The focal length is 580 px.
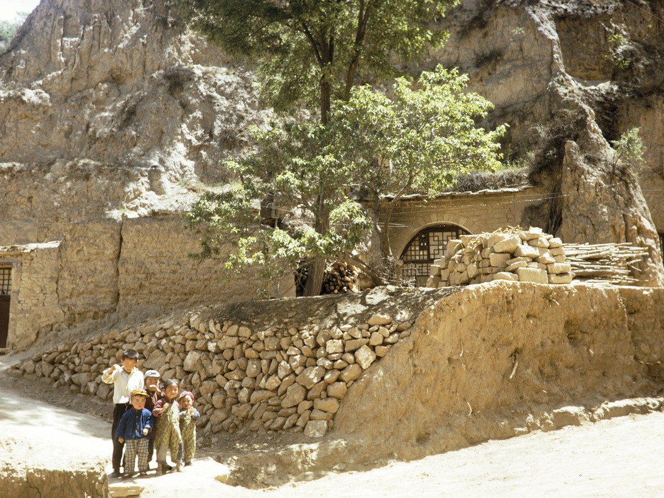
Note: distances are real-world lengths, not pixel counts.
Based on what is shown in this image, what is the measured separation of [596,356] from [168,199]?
37.8 ft

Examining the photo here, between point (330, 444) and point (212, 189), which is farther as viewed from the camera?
point (212, 189)

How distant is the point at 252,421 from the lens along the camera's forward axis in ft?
23.5

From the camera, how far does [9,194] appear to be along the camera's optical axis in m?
15.8

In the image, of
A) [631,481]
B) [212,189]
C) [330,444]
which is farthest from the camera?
[212,189]

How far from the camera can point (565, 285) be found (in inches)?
316

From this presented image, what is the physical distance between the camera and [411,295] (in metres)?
7.71

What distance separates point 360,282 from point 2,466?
914 cm

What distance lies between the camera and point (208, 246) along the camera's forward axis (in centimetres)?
878

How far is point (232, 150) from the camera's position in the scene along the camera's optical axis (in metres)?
17.0

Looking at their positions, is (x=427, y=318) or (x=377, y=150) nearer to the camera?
(x=427, y=318)

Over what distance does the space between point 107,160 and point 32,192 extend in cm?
219

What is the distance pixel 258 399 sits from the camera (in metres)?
7.23

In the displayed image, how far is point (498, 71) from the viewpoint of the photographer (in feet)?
56.6

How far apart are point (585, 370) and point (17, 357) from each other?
27.9 ft

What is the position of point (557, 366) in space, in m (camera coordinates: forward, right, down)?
(7.86, 3.02, 1.57)

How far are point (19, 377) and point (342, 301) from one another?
16.3ft

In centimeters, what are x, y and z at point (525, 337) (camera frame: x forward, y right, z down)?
(765, 251, 115)

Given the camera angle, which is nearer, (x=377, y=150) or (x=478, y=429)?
(x=478, y=429)

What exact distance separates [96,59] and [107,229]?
1106 centimetres

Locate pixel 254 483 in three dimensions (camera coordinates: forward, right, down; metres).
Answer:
(6.34, -0.85, 2.55)

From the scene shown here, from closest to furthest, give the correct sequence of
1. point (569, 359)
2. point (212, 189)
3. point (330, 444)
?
1. point (330, 444)
2. point (569, 359)
3. point (212, 189)

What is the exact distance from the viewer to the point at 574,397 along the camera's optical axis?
7750mm
